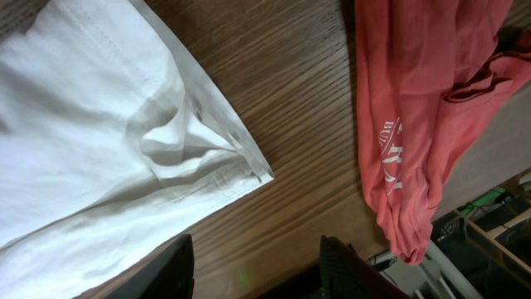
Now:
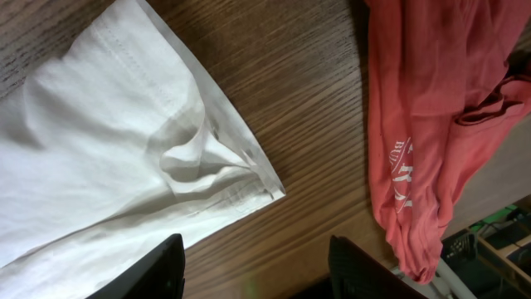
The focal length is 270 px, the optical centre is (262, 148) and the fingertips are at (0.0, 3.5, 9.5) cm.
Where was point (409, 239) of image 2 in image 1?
[400, 221]
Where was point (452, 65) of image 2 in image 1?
[441, 40]
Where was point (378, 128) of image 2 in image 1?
[367, 108]
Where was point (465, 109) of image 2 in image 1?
[454, 86]
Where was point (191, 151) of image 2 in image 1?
[173, 133]
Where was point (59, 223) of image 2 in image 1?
[39, 213]
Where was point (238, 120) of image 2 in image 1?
[222, 101]
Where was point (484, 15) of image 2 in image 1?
out of view
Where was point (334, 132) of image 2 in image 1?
[322, 113]
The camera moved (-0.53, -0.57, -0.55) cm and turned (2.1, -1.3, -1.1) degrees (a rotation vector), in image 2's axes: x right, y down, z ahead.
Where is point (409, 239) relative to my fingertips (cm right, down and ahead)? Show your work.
Same point in image 1: (400, 221)
Lens distortion: small
With the camera's turn undone = (400, 221) rotated by (-2.1, 1.3, 1.1) degrees = (408, 235)
Shift in y = 235 − 239 = -4 px, too small to triangulate
Estimated depth ≈ 28.1 cm
Right of the camera = (x − centre x) × depth / focal length = (409 − 262) × 28.1 / 270 = 15.3 cm
Down from the camera = (y − centre y) × depth / focal length = (239 − 148) × 28.1 / 270 = 9.5 cm
Offset = (right, down, depth) − fingertips = (15.3, 9.5, 28.1) − (0.0, 3.5, 9.5) = (15.3, 6.0, 18.6) cm
Between the fingers? no
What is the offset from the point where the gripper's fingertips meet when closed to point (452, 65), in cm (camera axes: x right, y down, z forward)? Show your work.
Same point in image 1: (441, 40)
Lens distortion: small
With the camera's turn undone = (441, 40) rotated by (-2.1, 1.3, 1.1) degrees = (449, 53)
Shift in y = 53 − 65 = -12 px
Pixels from centre = 53 − 148 = -95 px
Depth = (focal length × move down − pixels from centre × move ahead) / shift = (270 × (-0.57) − (-95) × (-0.55)) / (-12) = (-153.9 − 52.25) / (-12) = -206.15 / (-12) = 17.2 cm
Right of the camera = (x − centre x) × depth / focal length = (452 − 262) × 17.2 / 270 = 12.1 cm
Down from the camera = (y − centre y) × depth / focal length = (65 − 148) × 17.2 / 270 = -5.3 cm
Offset = (right, down, depth) − fingertips = (12.1, -5.3, 17.2) − (0.0, 3.5, 9.5) = (12.1, -8.8, 7.7) cm
Between the fingers? no
